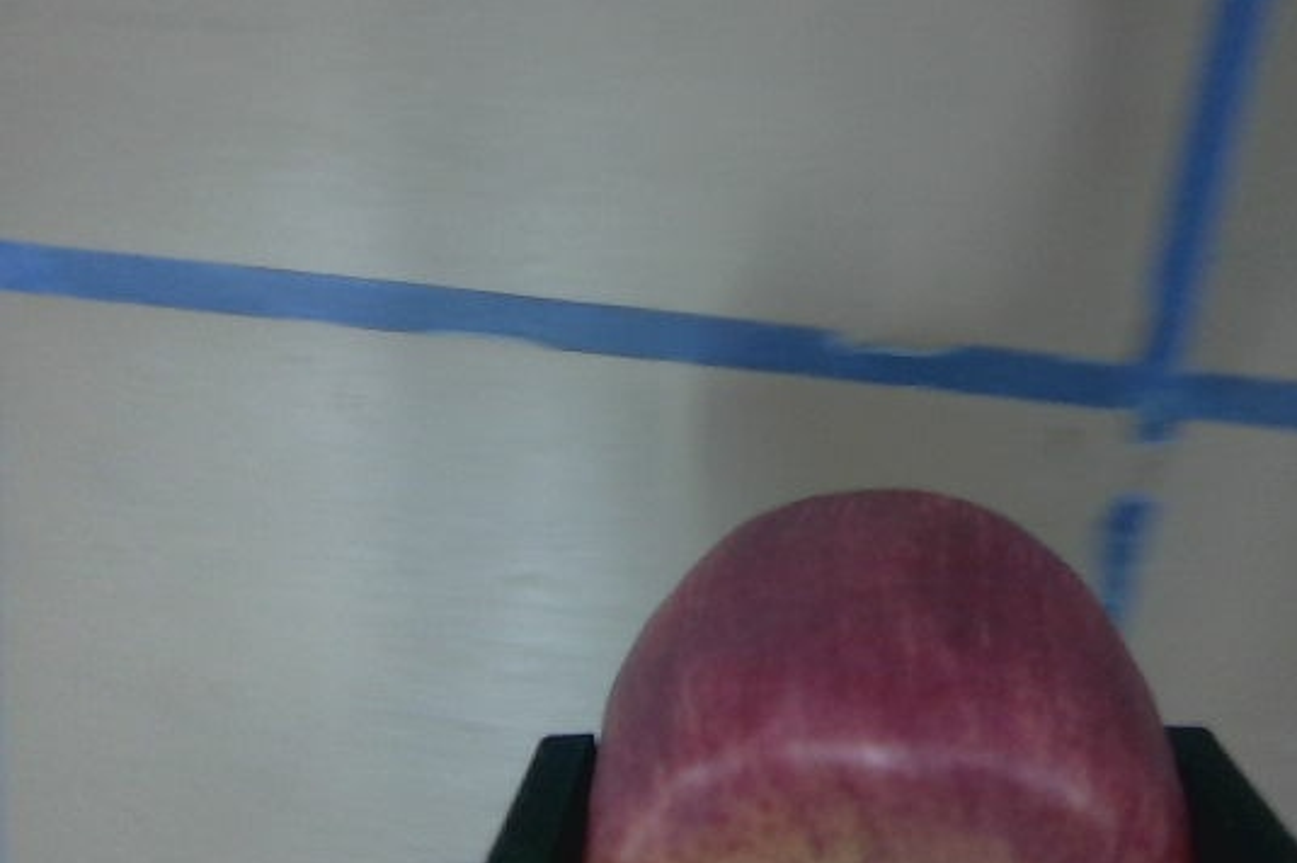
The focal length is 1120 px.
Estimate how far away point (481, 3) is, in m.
0.211
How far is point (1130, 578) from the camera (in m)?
0.238
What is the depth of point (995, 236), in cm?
22.1
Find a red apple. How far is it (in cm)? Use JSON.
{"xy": [886, 730], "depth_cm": 12.1}
